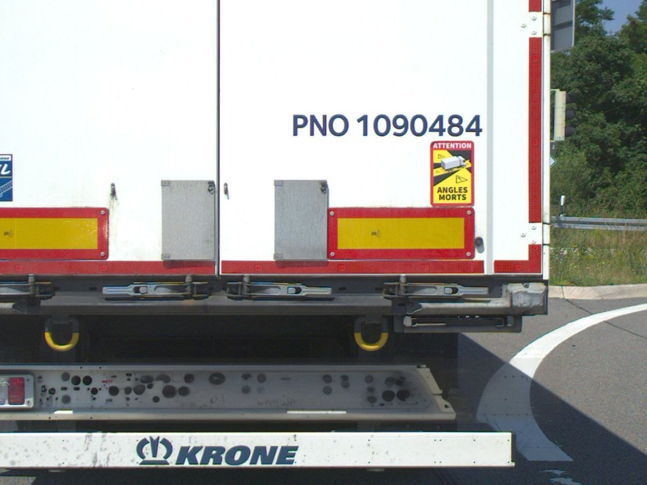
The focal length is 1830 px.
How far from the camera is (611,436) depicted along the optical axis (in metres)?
11.4

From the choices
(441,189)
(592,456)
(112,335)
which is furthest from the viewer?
(592,456)

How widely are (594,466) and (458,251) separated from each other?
11.9 ft

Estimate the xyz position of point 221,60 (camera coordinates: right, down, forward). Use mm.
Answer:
(-408, -728, 7354)

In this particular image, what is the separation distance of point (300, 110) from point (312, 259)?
0.59 meters

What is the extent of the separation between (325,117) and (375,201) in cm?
43

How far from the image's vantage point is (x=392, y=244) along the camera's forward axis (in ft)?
22.9

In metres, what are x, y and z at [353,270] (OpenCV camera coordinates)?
(0.11, 0.11, 6.98)

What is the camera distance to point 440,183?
7408mm

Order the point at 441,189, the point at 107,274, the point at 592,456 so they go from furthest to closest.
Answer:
the point at 592,456
the point at 441,189
the point at 107,274

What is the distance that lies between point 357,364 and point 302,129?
9.05 feet

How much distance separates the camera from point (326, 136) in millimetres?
7202

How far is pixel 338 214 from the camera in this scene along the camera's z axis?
7.38 meters

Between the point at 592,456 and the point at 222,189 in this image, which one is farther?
the point at 592,456

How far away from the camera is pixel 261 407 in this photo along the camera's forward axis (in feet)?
23.9

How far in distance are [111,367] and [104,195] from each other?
2.27m

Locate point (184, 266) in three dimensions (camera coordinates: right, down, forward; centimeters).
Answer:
(-55, 9, 728)

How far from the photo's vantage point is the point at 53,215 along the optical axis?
7230 mm

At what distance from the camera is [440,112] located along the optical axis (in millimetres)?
7400

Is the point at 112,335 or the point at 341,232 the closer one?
the point at 341,232

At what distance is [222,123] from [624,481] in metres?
3.62

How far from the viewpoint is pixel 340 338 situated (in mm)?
9016

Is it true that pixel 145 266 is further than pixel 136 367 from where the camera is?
No
